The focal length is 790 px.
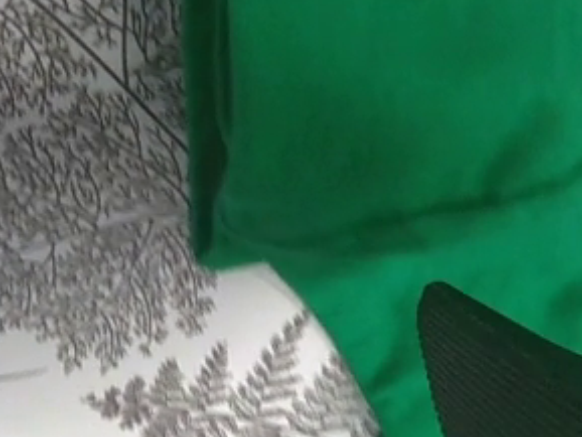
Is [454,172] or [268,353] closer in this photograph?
[454,172]

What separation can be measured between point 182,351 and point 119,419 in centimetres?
2.3

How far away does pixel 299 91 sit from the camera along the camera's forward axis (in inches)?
4.46

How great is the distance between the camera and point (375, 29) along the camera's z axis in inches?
4.45

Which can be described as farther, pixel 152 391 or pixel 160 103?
pixel 152 391

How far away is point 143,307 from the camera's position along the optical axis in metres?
0.164

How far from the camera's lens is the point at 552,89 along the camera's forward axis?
0.123 metres

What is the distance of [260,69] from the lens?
0.110 m

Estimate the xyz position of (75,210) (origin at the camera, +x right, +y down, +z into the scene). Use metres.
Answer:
(-0.041, -0.001, 0.145)

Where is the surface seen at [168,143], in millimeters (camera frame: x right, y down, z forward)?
(-23, -14, 145)

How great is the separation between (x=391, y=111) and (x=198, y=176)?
0.045 metres

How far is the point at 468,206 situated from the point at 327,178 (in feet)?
0.087

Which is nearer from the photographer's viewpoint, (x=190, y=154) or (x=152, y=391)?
(x=190, y=154)

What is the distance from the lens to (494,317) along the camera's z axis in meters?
0.125

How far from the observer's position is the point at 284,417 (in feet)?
0.655

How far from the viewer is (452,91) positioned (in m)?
0.120

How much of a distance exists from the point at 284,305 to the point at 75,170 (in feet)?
0.198

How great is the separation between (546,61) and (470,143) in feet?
0.053

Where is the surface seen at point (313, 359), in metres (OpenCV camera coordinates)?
(0.005, 0.034, 0.192)

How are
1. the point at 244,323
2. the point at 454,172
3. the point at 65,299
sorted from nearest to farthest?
the point at 454,172, the point at 65,299, the point at 244,323

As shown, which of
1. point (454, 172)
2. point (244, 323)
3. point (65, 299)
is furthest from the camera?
point (244, 323)

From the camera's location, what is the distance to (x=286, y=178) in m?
0.121
